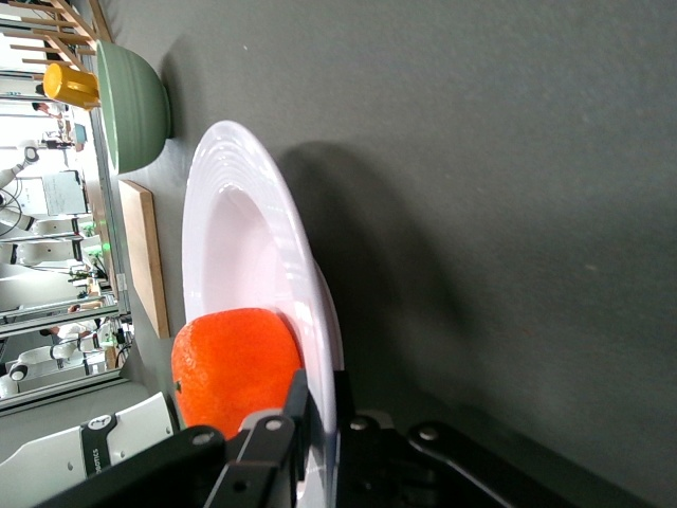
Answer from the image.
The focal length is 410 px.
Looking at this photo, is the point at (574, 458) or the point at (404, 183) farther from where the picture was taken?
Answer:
The point at (404, 183).
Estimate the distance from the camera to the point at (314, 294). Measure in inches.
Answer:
4.8 inches.
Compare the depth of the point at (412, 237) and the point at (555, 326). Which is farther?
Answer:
The point at (412, 237).
